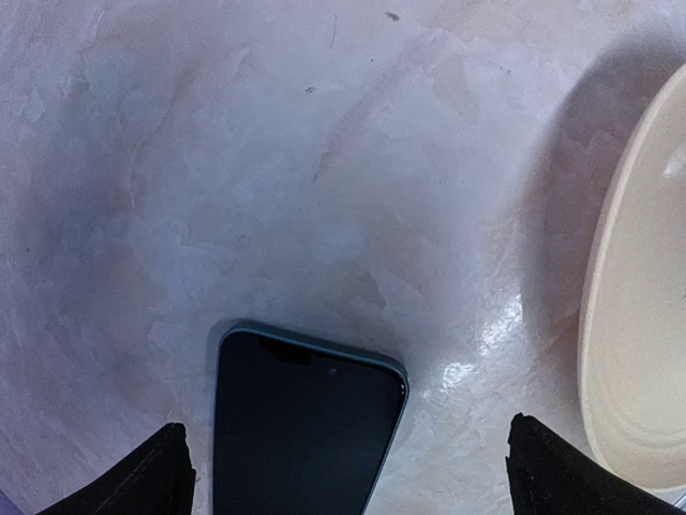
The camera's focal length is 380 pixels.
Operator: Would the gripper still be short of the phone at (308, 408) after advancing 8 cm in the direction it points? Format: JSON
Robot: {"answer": false}
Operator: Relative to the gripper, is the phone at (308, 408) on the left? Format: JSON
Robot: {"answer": true}
